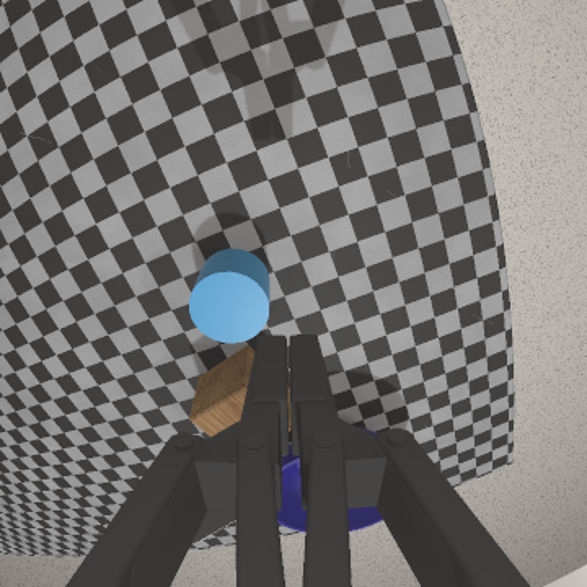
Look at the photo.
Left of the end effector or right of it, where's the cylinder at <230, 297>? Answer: Looks like left.
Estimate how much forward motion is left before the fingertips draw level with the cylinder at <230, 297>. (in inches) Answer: 2.8in forward.
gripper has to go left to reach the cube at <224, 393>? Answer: yes
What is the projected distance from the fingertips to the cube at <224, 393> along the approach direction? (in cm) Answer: Something like 7.0cm.
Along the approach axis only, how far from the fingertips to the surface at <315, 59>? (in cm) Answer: It's 9.8cm.
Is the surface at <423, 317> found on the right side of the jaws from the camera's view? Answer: yes
